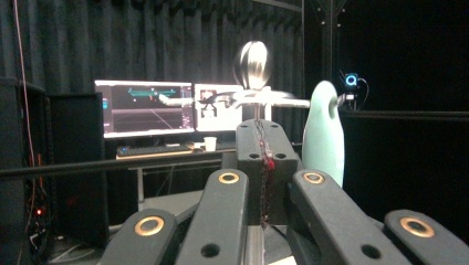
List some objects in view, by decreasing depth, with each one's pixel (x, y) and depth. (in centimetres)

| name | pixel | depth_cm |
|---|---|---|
| black curtain | [68, 45] | 167.3 |
| black computer tower | [74, 123] | 150.3 |
| computer monitor | [131, 108] | 150.1 |
| white cup | [210, 142] | 141.9 |
| black keyboard | [123, 152] | 139.4 |
| black curtain | [412, 54] | 115.5 |
| black computer tower | [14, 150] | 109.7 |

